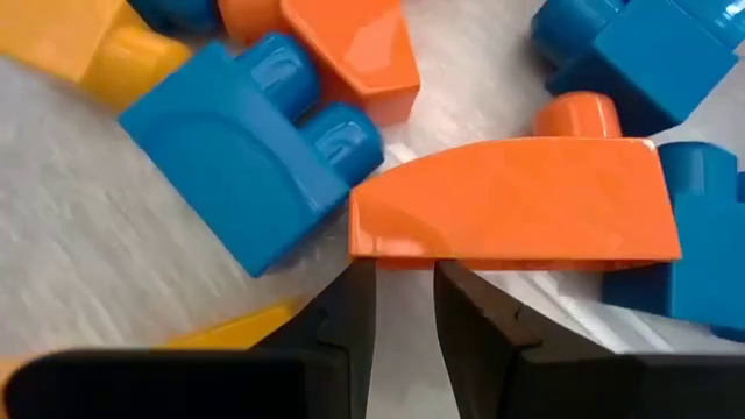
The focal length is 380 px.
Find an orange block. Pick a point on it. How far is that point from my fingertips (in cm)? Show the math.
Where the fingertips would meet: at (407, 272), depth ≈ 10.9 cm
Orange block: at (533, 203), depth ≈ 10.5 cm
Forward = object depth - fingertip depth = 10.5 - 10.9 = -0.4 cm
Right of the fingertips ≈ 3.5 cm
Down from the fingertips ≈ -2.0 cm
Total distance = √(forward² + right² + down²) = √((-0.4)² + 3.5² + (-2.0)²) = 4.1 cm
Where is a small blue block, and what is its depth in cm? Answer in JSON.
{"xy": [689, 290], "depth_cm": 11.3}
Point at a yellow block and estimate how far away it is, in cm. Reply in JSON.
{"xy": [86, 40], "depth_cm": 11.7}
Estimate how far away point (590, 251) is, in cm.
10.3
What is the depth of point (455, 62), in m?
0.153
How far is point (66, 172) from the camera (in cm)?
14.2
